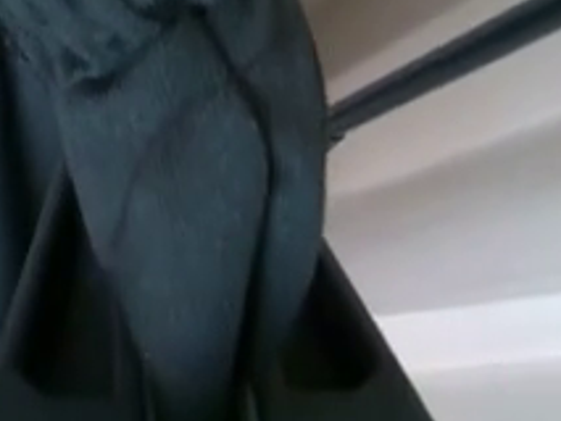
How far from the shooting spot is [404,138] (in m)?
0.856

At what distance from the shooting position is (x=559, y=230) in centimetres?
75.8

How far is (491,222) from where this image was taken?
80.8 cm

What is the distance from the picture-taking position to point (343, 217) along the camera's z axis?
96.1 centimetres

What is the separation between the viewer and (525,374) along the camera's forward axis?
0.836 meters

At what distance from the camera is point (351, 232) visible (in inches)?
37.84
